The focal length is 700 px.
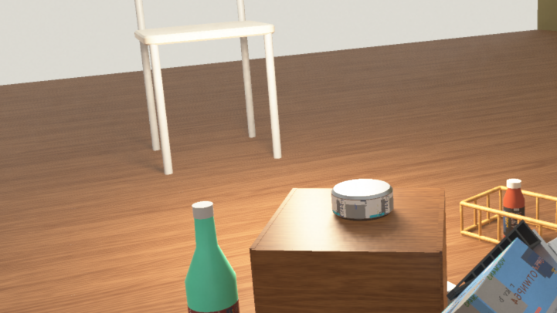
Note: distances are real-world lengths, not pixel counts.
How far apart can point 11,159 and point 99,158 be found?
378 millimetres

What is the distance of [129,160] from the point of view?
2592 millimetres

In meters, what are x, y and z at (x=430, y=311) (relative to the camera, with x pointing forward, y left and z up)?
(0.834, -0.181, -0.184)

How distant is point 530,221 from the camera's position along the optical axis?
1465 mm

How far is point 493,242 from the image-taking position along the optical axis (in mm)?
1555

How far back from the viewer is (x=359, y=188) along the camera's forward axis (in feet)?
3.15

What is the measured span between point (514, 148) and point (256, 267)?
66.26 inches

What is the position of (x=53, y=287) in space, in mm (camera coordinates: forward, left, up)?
(1531, 481, -282)

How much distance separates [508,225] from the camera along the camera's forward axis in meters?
1.55

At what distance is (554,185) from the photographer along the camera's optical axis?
6.313 feet

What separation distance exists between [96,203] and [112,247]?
39.8 centimetres

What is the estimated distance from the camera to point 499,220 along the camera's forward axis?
1.53m

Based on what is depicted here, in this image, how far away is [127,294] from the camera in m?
1.47

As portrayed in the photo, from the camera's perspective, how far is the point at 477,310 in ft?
1.65

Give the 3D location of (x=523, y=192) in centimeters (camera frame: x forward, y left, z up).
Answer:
(164.3, -57.8, -8.5)

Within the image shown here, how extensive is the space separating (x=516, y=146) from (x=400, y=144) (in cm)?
39.9
